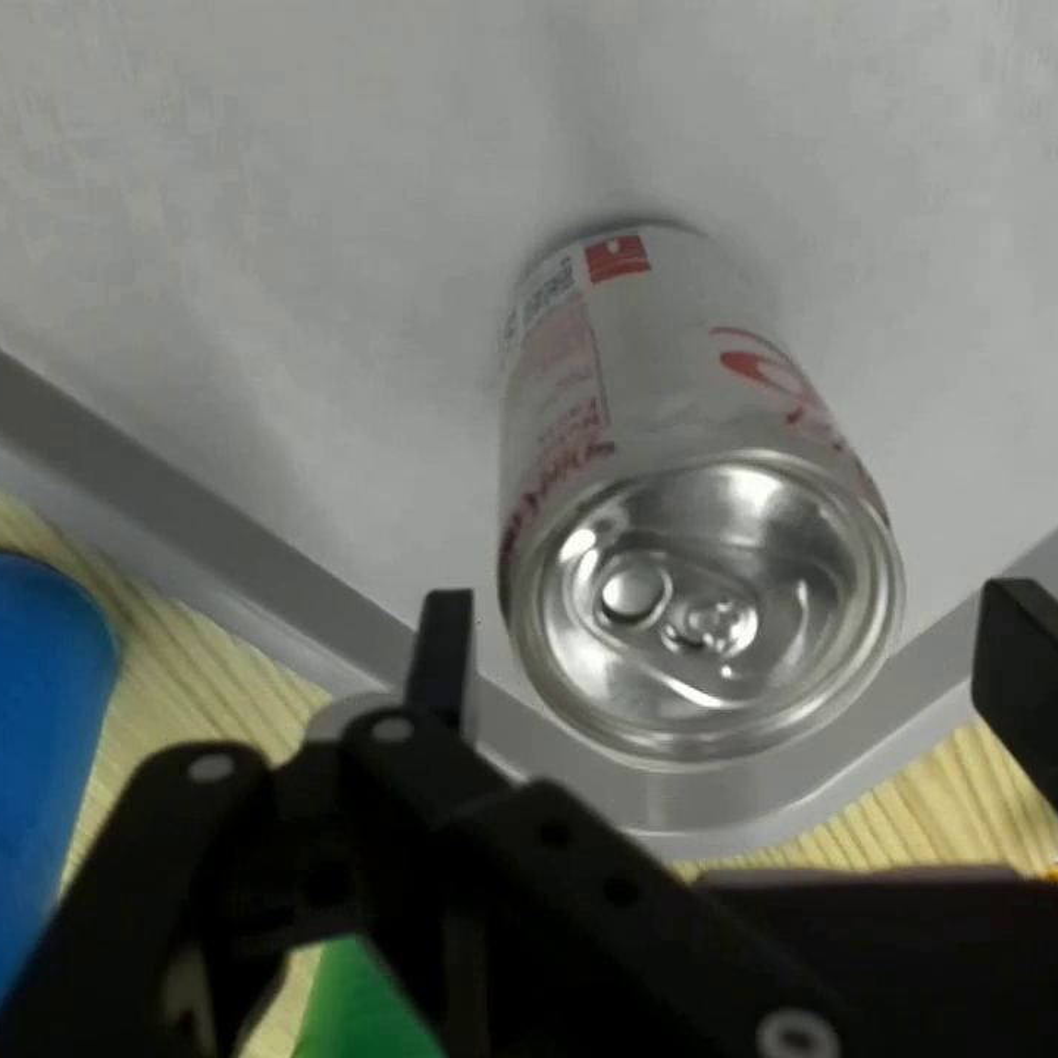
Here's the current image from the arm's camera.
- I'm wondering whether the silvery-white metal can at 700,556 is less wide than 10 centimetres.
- Yes
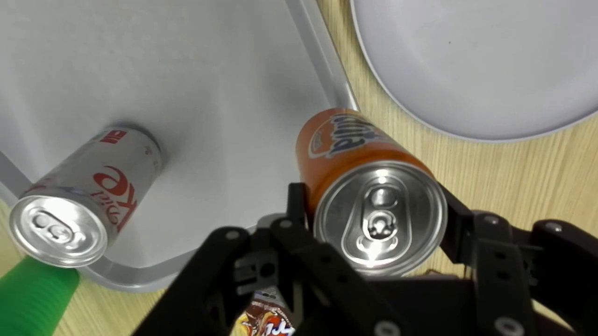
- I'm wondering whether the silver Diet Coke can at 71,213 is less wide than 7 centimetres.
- Yes
